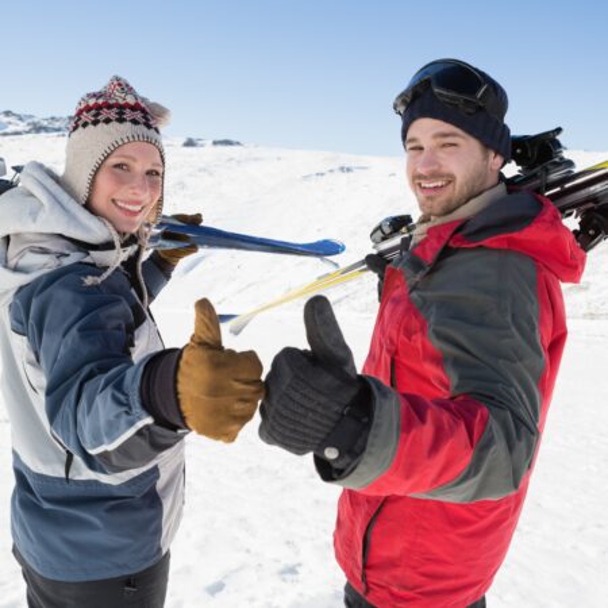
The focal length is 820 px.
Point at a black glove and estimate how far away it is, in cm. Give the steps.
Location: (311, 387)
Edges: (293, 453), (328, 301)
Apparent span = sqrt((328 - 293)^2 + (453 - 301)^2) = 156 px
Real span: about 18.3 cm
Distance = focal length * real span / apparent span = 820 * 18.3 / 156 = 96.2 cm
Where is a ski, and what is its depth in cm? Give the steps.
Location: (238, 241)
Edges: (153, 233), (343, 250)
Apparent span = sqrt((343 - 153)^2 + (250 - 233)^2) = 191 px
Real span: about 59.2 cm
Distance = focal length * real span / apparent span = 820 * 59.2 / 191 = 254.2 cm
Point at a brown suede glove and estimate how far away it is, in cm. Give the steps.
Location: (216, 380)
Edges: (203, 299), (227, 442)
Apparent span = sqrt((227 - 203)^2 + (442 - 299)^2) = 145 px
Real span: about 17.6 cm
Distance = focal length * real span / apparent span = 820 * 17.6 / 145 = 99.5 cm
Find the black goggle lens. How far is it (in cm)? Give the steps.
Location: (450, 87)
Edges: (408, 84), (493, 96)
Apparent span = sqrt((493 - 408)^2 + (96 - 84)^2) = 86 px
Real span: about 15.4 cm
Distance = focal length * real span / apparent span = 820 * 15.4 / 86 = 146.8 cm
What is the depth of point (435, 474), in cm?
100.8
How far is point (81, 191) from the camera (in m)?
1.412
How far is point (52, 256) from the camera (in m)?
1.239
